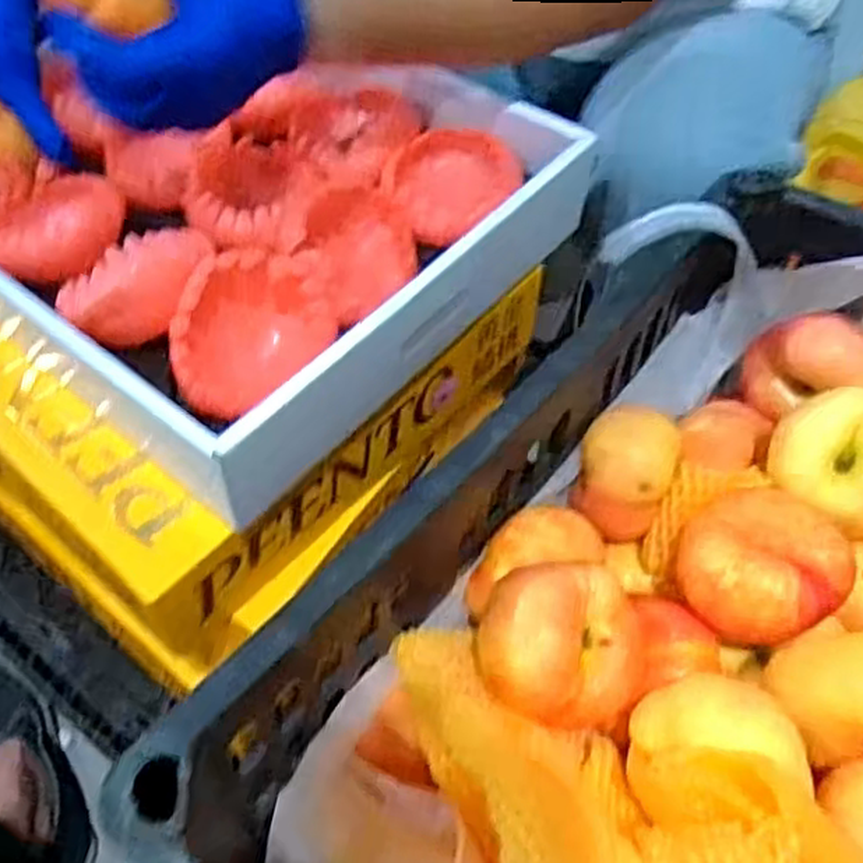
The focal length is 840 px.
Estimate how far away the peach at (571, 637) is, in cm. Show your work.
Edge pixels: (473, 647), (645, 647)
Actual span ~ 8.2 cm
Span in the image = 645 - 473 = 172 px
Depth = focal length * actual span / span in the image = 840 * 8.2 / 172 = 40.0 cm
